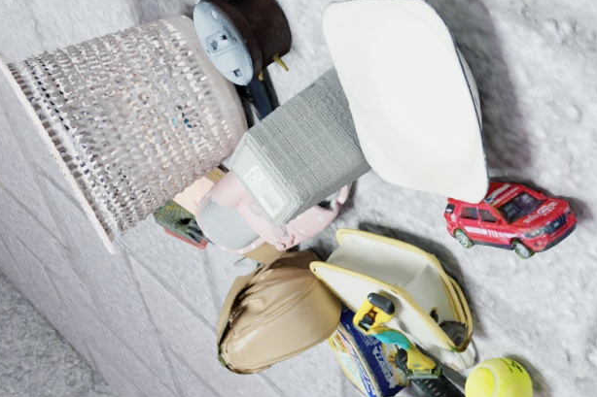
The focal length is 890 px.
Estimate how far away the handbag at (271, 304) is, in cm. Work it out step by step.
Opposite edges: (217, 357), (336, 297)
Physical span parallel to the image plane: about 15.4 cm
Span in the image = sqrt((336 - 217)^2 + (357 - 297)^2) = 133 px
Depth = focal length * physical span / span in the image = 890 * 15.4 / 133 = 103.1 cm
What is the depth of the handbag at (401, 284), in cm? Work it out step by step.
Opposite edges: (311, 265), (476, 362)
Physical span parallel to the image plane: about 20.0 cm
Span in the image = sqrt((476 - 311)^2 + (362 - 265)^2) = 191 px
Depth = focal length * physical span / span in the image = 890 * 20.0 / 191 = 93.2 cm
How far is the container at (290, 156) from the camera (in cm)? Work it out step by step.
Opposite edges: (230, 171), (342, 87)
Physical span parallel to the image plane: about 12.7 cm
Span in the image = sqrt((342 - 230)^2 + (171 - 87)^2) = 140 px
Depth = focal length * physical span / span in the image = 890 * 12.7 / 140 = 80.7 cm
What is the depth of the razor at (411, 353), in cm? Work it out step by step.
Opposite edges: (380, 327), (431, 378)
Physical span parallel to the image plane: about 7.5 cm
Span in the image = sqrt((431 - 380)^2 + (378 - 327)^2) = 72 px
Depth = focal length * physical span / span in the image = 890 * 7.5 / 72 = 92.7 cm
